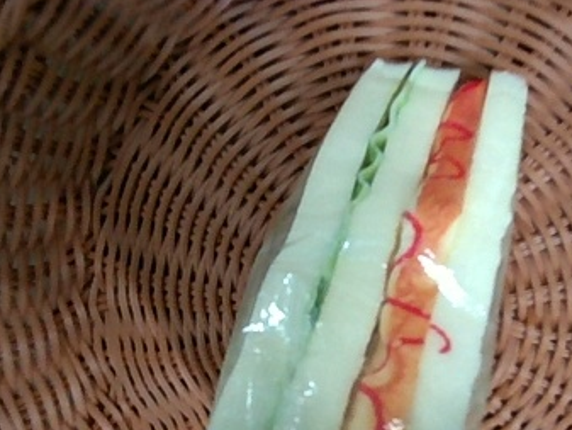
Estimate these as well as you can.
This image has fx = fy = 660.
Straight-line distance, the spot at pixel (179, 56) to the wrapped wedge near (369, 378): 13.9 cm.
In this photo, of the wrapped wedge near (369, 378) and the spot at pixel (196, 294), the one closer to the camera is the wrapped wedge near (369, 378).
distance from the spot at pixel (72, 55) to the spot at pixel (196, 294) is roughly 8.7 cm
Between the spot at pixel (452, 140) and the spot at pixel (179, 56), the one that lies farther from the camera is the spot at pixel (179, 56).
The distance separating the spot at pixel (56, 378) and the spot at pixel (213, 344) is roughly 5.5 cm.
